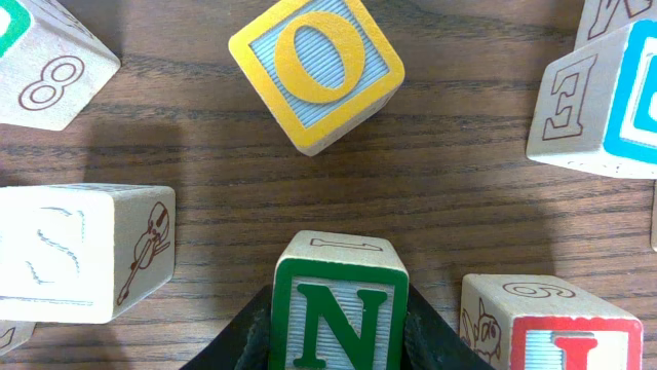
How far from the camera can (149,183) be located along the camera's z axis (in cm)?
10.4

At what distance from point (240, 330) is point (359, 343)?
0.026 m

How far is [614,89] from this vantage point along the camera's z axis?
72 mm

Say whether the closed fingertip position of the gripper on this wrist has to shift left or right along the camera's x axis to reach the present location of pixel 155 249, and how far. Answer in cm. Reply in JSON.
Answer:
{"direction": "left", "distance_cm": 4.8}

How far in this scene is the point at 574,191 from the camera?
102 millimetres

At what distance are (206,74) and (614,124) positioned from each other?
0.350 feet

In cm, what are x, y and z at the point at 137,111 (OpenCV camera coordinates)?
(-6.0, -2.3, 10.3)

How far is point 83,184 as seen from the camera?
0.091 meters

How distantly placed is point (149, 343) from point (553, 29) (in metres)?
0.160

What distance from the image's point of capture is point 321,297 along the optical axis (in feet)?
0.239

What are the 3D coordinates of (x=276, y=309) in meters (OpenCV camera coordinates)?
(-0.012, 0.027, 0.073)

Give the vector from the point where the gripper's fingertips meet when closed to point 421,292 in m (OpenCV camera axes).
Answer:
(0.029, 0.000, 0.009)

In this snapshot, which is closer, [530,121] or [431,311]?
[431,311]

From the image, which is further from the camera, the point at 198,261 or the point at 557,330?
the point at 198,261

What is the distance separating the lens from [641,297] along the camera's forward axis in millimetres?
103

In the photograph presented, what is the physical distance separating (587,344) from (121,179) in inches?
5.19

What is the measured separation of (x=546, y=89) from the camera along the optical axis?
97 mm

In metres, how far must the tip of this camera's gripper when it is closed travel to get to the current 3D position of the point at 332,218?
0.025

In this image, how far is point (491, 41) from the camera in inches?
3.97

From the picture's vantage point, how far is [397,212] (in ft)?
0.339

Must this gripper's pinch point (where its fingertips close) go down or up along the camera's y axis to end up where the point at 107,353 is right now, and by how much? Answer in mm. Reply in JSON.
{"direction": "down", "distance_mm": 20}

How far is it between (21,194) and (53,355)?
0.212 ft

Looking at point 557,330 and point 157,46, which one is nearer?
point 557,330

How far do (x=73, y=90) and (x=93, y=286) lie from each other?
5.7cm

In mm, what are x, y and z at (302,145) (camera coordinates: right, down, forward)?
(-6, -9, 72)
